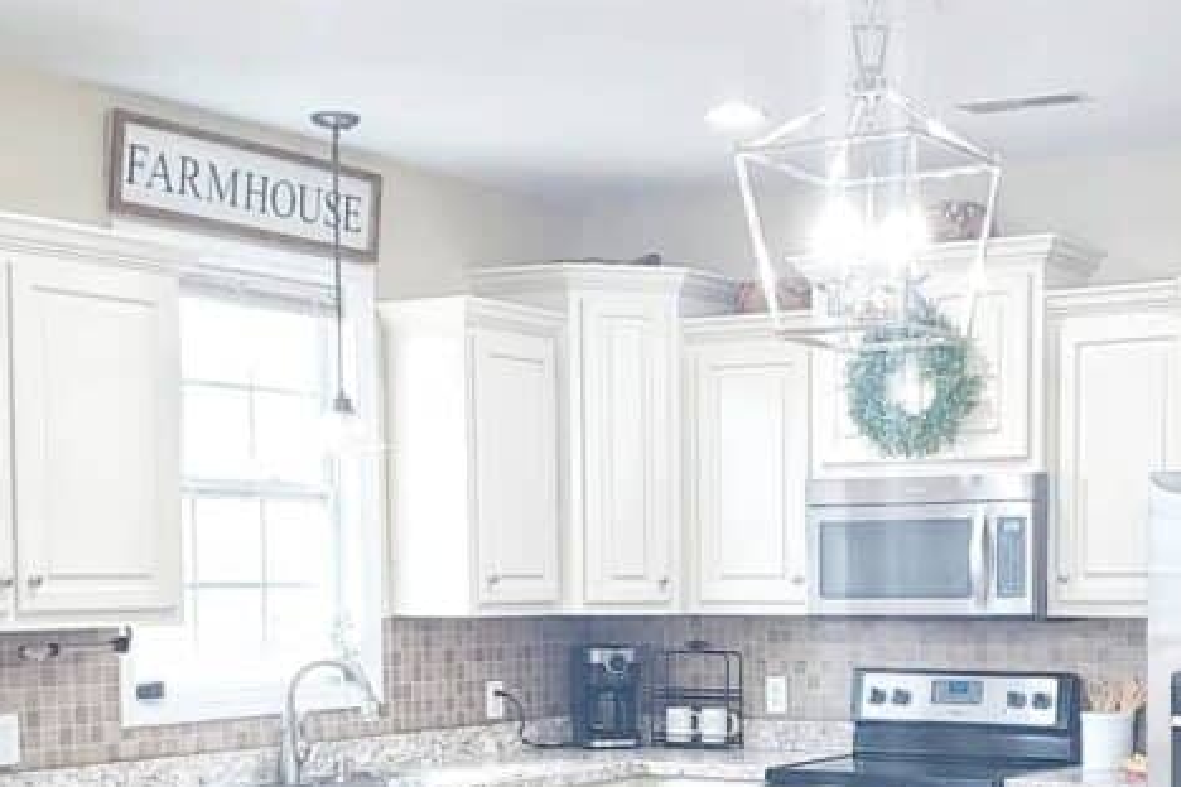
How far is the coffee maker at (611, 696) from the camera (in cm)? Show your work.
Endpoints: (607, 644), (607, 749)
Real size ~ 34.6 cm
Size in the image = 749 - 644 = 105 px
Focal length ~ 1980 px
Depth = focal length * real size / size in the image = 1980 * 34.6 / 105 = 652.5 cm
